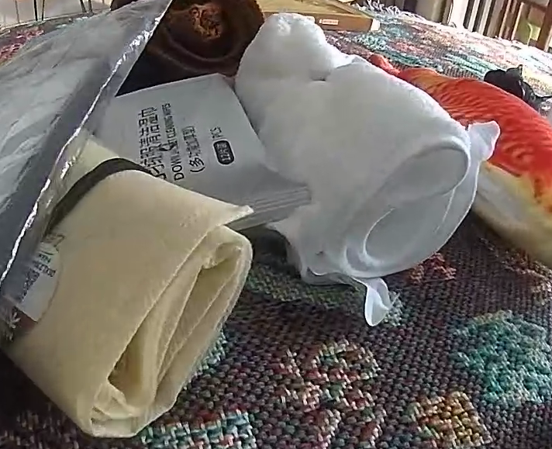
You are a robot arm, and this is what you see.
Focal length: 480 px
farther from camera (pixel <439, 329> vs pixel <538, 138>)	pixel <538, 138>
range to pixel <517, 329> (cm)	16.9
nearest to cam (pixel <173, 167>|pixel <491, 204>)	pixel <173, 167>
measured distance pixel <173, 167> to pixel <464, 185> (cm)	10.1
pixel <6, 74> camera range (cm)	16.9
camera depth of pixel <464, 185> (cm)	15.9
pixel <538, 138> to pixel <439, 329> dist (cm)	12.0
